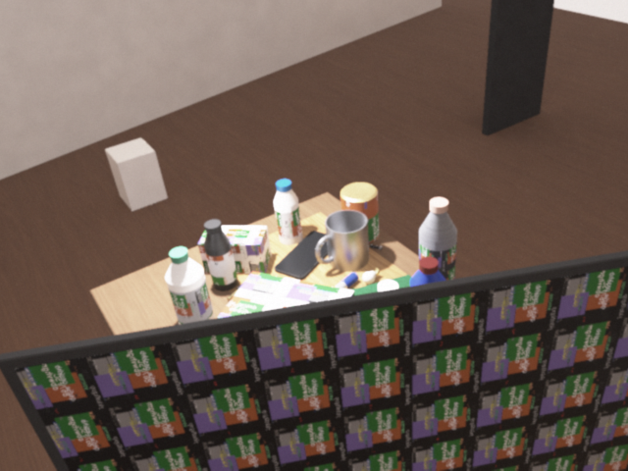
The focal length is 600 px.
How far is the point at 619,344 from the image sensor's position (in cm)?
48.2

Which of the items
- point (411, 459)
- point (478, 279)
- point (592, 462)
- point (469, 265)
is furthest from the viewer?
point (469, 265)

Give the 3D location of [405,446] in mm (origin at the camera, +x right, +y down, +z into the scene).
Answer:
(79, 182, 517)

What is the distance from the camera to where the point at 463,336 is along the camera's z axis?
45.1 centimetres

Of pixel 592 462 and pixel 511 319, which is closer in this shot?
pixel 511 319

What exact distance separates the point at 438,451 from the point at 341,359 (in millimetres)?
155

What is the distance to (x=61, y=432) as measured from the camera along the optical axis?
0.448m

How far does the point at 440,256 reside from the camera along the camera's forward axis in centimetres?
101.3

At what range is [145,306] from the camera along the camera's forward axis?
114.0 cm

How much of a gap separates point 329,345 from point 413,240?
237.1cm

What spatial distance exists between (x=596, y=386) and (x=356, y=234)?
2.125 ft

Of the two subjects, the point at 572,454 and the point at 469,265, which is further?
the point at 469,265

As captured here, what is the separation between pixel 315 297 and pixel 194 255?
1.152ft

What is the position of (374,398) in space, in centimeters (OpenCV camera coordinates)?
(4.8, 12.9, 47.7)

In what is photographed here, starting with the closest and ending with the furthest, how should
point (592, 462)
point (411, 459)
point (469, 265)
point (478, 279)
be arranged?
1. point (478, 279)
2. point (411, 459)
3. point (592, 462)
4. point (469, 265)

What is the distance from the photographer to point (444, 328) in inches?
17.47

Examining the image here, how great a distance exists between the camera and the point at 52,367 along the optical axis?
1.353ft

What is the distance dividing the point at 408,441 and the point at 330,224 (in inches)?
27.38

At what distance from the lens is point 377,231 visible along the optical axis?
1.231 meters

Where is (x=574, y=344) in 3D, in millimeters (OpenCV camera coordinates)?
(207, 87, 474)

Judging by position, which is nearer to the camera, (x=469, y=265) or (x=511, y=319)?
(x=511, y=319)

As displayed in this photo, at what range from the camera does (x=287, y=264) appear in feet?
3.906

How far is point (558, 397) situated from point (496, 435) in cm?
6.3
